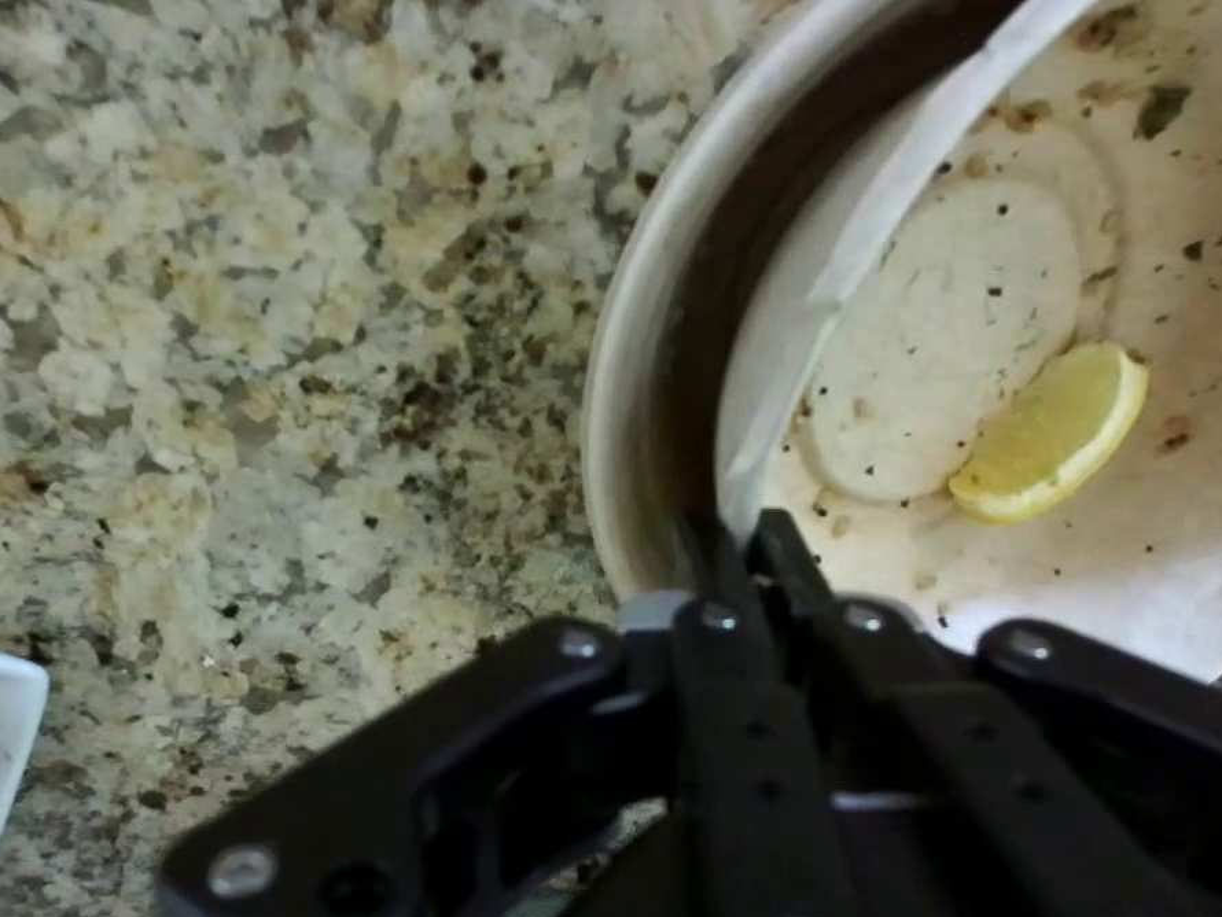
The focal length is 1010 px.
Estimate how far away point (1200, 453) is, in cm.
25.8
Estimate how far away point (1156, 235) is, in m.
0.25
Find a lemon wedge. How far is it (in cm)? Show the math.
Pixel: (1052, 433)
Endpoints: (971, 517), (1131, 357)
Size in pixels = sqrt((1131 - 971)^2 + (517 - 357)^2) = 226 px
Actual size: about 5.5 cm
Distance from the camera = focal length * actual size / size in pixels = 1010 * 5.5 / 226 = 24.6 cm
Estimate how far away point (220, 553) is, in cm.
28.1
